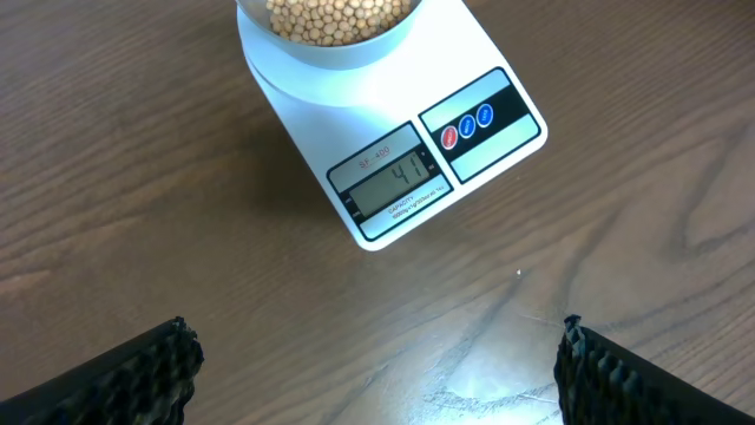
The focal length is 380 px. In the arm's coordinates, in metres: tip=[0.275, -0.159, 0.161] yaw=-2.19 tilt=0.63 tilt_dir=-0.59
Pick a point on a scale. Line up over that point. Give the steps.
Scale: pixel (409, 125)
Going straight down, the gripper lands at: (384, 306)
Gap right in the image ≈ 0.017 m
Gap up in the image ≈ 0.119 m
Image right, in the arm's axes = (cos(yaw), sin(yaw)) = (cos(-2.19), sin(-2.19)) = (-0.580, -0.814)
Image up, in the arm's axes = (-sin(yaw), cos(yaw)) = (0.814, -0.580)
Move = gap right × image right + gap up × image up = 0.017 × (-0.580, -0.814) + 0.119 × (0.814, -0.580) = (0.087, -0.083) m
Target = tip + move = (0.275, -0.159) + (0.087, -0.083) = (0.362, -0.242) m
Length of the move = √(0.087² + (-0.083)²) = 0.120 m
Lined up before the move (within 0.02 m)? 0.120 ≥ 0.02, so no
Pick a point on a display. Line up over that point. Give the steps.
Display: pixel (405, 172)
Going straight down, the gripper lands at: (384, 306)
Gap right in the image ≈ 0.014 m
Gap up in the image ≈ 0.087 m
Image right, in the arm's axes = (cos(yaw), sin(yaw)) = (cos(-2.19), sin(-2.19)) = (-0.580, -0.814)
Image up, in the arm's axes = (-sin(yaw), cos(yaw)) = (0.814, -0.580)
Move = gap right × image right + gap up × image up = 0.014 × (-0.580, -0.814) + 0.087 × (0.814, -0.580) = (0.063, -0.062) m
Target = tip + move = (0.275, -0.159) + (0.063, -0.062) = (0.338, -0.221) m
Length of the move = √(0.063² + (-0.062)²) = 0.088 m
Lined up before the move (within 0.02 m)? 0.088 ≥ 0.02, so no
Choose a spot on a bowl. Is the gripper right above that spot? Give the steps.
Bowl: pixel (349, 57)
Going straight down, the gripper lands at: (384, 306)
Gap right in the image ≈ -0.019 m
Gap up in the image ≈ 0.141 m
Image right, in the arm's axes = (cos(yaw), sin(yaw)) = (cos(-2.19), sin(-2.19)) = (-0.580, -0.814)
Image up, in the arm's axes = (-sin(yaw), cos(yaw)) = (0.814, -0.580)
Move = gap right × image right + gap up × image up = -0.019 × (-0.580, -0.814) + 0.141 × (0.814, -0.580) = (0.126, -0.066) m
Target = tip + move = (0.275, -0.159) + (0.126, -0.066) = (0.401, -0.225) m
Length of the move = √(0.126² + (-0.066)²) = 0.142 m
Lined up (within 0.02 m)? 0.142 ≥ 0.02, so no
